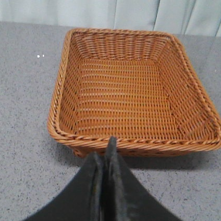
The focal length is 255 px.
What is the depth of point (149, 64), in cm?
57.9
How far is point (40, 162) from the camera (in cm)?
36.9
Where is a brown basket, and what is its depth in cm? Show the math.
Pixel: (64, 82)
Opposite edges: (53, 92), (206, 92)
Span in the image = 206 − 53 = 153 px
Actual span ≈ 24.3 cm
Depth = focal length × actual span / span in the image = 255 × 24.3 / 153 = 40.5 cm
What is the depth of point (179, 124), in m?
0.43
